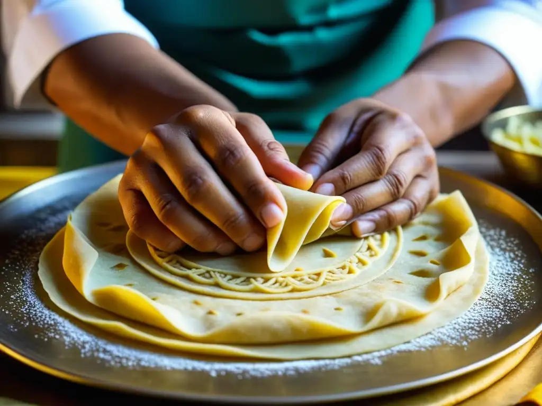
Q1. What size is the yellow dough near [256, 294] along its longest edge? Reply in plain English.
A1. I'd say 265 millimeters.

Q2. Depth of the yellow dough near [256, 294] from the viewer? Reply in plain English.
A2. The camera is 559 millimeters from the yellow dough near [256, 294].

